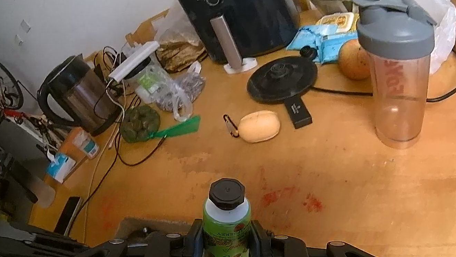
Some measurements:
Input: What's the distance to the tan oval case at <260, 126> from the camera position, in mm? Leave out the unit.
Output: 407
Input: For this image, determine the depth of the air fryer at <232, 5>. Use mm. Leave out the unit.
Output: 519
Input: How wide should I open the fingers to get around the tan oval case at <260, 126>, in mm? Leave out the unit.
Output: 50
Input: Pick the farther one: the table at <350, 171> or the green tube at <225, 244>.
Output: table
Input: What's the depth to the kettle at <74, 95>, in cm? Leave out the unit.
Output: 65.4
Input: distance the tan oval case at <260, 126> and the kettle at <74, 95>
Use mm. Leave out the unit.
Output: 599
